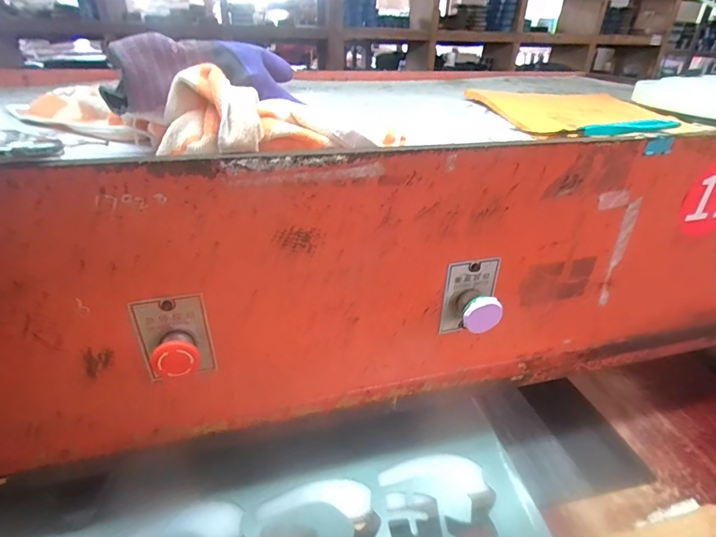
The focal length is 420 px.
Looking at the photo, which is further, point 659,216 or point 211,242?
point 659,216

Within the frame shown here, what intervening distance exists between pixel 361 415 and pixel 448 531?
5.58 inches

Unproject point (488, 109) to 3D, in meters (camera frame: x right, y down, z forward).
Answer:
(0.187, -0.228, 0.607)

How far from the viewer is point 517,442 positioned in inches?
21.56

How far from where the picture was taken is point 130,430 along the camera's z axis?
411 millimetres

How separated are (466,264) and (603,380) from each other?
1.280 feet

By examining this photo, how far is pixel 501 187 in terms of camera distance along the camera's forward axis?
39.7cm

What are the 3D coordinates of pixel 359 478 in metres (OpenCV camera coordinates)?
(0.002, 0.229, 0.461)

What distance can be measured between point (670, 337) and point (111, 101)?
0.723 metres

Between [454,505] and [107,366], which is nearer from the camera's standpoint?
[107,366]

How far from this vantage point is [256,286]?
37.7 centimetres

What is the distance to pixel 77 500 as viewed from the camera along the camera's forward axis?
40.4 cm

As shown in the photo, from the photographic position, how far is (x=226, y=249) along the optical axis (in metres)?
0.350

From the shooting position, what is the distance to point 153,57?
32.7 centimetres

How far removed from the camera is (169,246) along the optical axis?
1.093 feet

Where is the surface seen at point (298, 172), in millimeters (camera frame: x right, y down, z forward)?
(-47, -76, 336)

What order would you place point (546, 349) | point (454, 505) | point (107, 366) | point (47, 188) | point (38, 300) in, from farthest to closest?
point (546, 349) > point (454, 505) > point (107, 366) > point (38, 300) > point (47, 188)

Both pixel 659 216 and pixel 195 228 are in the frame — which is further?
pixel 659 216

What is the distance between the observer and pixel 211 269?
0.354 meters

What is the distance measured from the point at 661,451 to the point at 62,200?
715 mm

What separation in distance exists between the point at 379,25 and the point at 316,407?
103.42 inches

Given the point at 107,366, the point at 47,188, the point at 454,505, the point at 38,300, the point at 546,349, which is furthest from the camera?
the point at 546,349

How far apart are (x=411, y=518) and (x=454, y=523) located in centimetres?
4.5
